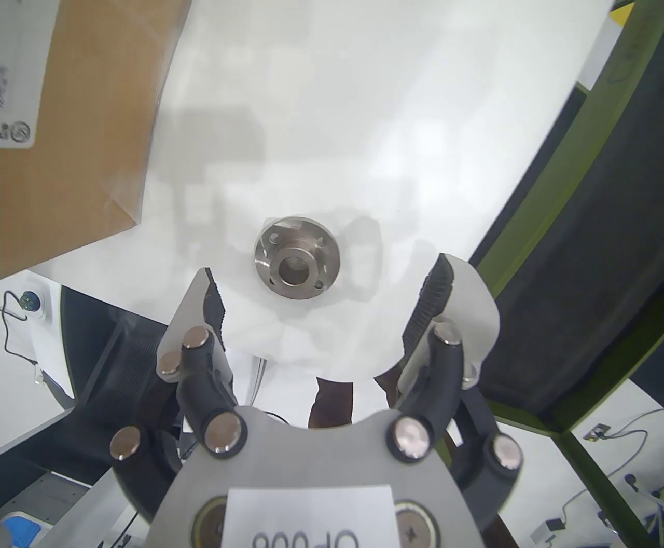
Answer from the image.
- the round metal flange near (296, 254) aperture needed (inches): 2.2
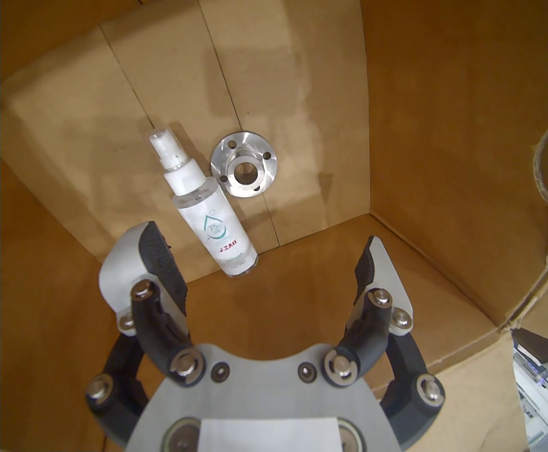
- the small spray bottle near (200, 201) aperture needed (inches): 1.5
